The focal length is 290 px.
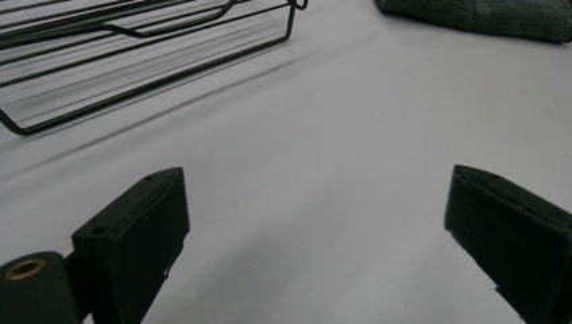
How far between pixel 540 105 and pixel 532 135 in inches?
1.66

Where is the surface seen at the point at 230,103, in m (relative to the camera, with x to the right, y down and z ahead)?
(-0.038, -0.040, 0.199)

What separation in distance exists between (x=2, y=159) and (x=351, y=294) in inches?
7.63

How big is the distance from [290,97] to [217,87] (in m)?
0.052

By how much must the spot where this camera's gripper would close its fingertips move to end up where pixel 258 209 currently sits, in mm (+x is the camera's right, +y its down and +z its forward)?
(-24, 17, 40)

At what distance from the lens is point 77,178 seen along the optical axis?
154 mm

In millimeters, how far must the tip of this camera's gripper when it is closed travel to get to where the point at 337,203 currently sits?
53

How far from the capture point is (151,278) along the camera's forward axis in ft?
0.242

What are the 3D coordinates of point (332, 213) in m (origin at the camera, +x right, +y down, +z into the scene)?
(0.025, 0.028, 0.156)

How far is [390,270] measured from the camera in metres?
0.141

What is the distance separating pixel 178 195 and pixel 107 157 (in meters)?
0.104

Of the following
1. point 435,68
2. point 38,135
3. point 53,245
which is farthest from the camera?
point 435,68

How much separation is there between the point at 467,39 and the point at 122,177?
322 millimetres

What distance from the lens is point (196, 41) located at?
0.779 ft

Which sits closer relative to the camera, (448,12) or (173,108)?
(173,108)

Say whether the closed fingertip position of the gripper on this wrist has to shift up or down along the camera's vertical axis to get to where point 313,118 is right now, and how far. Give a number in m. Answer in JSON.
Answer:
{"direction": "up", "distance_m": 0.037}

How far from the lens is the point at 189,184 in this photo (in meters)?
0.159

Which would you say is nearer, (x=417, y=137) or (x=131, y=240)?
(x=131, y=240)

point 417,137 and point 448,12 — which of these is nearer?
point 417,137

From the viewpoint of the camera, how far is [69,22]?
0.764ft

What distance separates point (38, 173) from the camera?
0.503ft

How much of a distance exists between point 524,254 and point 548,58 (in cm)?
31.2

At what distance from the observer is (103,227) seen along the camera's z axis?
6.3cm

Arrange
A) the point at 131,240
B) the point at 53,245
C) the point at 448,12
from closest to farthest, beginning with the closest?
the point at 131,240 → the point at 53,245 → the point at 448,12

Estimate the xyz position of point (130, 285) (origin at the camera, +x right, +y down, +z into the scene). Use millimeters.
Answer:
(-35, 28, 65)

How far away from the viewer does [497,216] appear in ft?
0.237

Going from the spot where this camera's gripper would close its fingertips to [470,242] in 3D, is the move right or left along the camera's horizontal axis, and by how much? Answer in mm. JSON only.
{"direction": "right", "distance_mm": 42}
